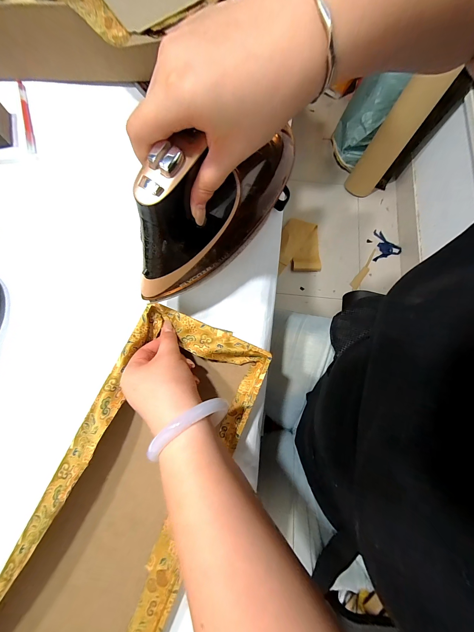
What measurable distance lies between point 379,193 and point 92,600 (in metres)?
1.556

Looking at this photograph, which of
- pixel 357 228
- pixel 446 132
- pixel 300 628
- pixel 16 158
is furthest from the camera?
pixel 357 228

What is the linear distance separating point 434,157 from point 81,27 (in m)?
1.178

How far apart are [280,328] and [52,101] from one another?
55.5 centimetres

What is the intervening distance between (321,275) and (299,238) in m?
0.211

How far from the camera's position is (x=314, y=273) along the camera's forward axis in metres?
1.132

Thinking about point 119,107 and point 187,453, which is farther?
point 119,107

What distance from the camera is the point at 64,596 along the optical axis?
268 mm

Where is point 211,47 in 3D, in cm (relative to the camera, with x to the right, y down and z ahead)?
(-1.5, -16.1, 15.0)

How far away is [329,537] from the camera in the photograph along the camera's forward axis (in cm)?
36.7

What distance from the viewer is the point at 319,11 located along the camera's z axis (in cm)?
14.3

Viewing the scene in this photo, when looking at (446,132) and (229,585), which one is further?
(446,132)

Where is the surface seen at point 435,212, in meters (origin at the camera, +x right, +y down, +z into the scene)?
(0.790, -0.410, 0.989)

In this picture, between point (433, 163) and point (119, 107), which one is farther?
point (433, 163)

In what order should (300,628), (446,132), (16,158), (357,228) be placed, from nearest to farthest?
1. (300,628)
2. (16,158)
3. (446,132)
4. (357,228)

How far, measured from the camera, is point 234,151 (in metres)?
0.188

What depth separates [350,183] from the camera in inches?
46.87

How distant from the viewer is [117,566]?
27.9cm

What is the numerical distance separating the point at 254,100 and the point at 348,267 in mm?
1122

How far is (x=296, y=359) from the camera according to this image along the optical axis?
1.536ft

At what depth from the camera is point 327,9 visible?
0.141 metres

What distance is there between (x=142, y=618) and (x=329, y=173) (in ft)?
4.937

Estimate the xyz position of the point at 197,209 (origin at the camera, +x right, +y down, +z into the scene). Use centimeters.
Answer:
(-3.5, -9.6, 22.5)
